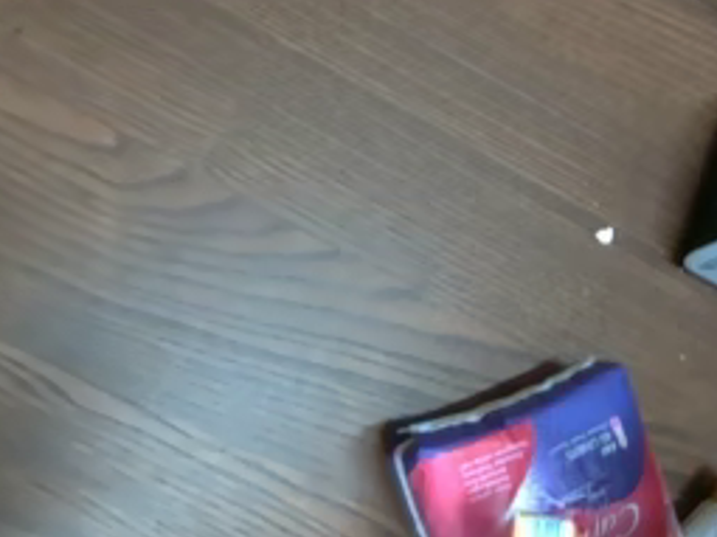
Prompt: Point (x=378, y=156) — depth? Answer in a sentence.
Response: The camera sees point (x=378, y=156) at a depth of 0.517 meters.

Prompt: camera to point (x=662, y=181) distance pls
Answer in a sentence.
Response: In this image, the depth of point (x=662, y=181) is roughly 0.581 meters.

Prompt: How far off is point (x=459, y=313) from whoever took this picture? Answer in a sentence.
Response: The distance from the camera to point (x=459, y=313) is 0.522 meters.

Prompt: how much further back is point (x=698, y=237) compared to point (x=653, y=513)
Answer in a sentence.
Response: Along the optical axis, point (x=698, y=237) lies beyond point (x=653, y=513) by 0.085 meters.

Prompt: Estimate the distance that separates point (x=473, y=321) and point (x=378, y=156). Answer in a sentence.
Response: distance from point (x=473, y=321) to point (x=378, y=156) is roughly 0.107 meters

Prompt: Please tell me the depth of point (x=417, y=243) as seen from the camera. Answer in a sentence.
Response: The camera depth at point (x=417, y=243) is 0.519 meters.

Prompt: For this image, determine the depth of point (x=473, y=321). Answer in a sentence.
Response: By my estimate, point (x=473, y=321) is 0.525 meters from the camera.

